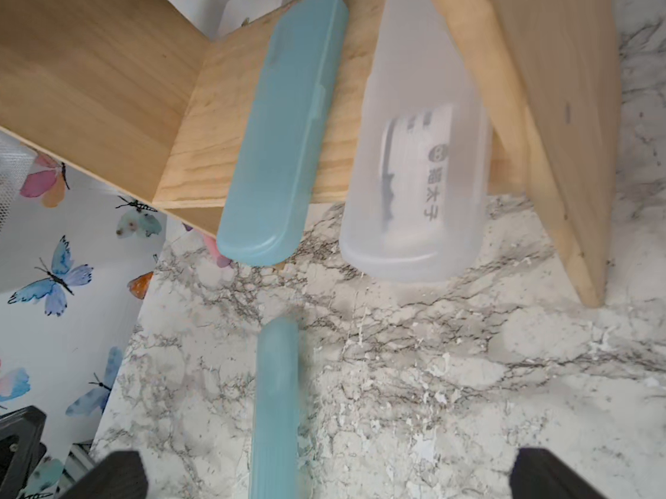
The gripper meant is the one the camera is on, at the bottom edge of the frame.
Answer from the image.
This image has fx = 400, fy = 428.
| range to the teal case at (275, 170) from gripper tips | 21.8cm |
